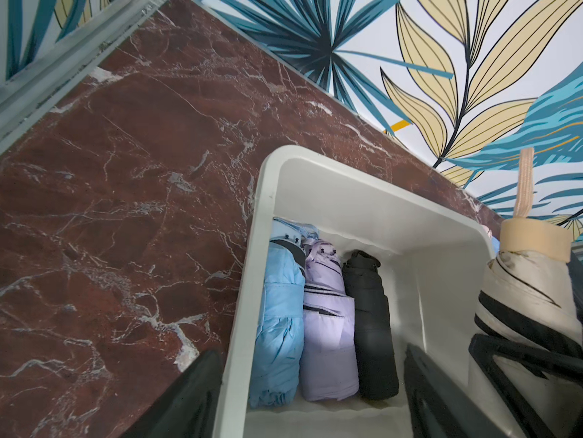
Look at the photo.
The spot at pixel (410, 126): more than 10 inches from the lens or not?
Yep.

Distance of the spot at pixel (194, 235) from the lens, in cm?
It's roughly 29.4 centimeters from the lens.

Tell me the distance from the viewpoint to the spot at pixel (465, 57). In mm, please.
395 millimeters from the camera.

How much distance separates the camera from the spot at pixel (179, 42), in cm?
It's roughly 37.8 centimeters from the lens.

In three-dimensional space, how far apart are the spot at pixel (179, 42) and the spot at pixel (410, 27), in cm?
Straight line: 36.5 centimeters.

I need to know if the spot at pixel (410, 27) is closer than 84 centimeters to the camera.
Yep.

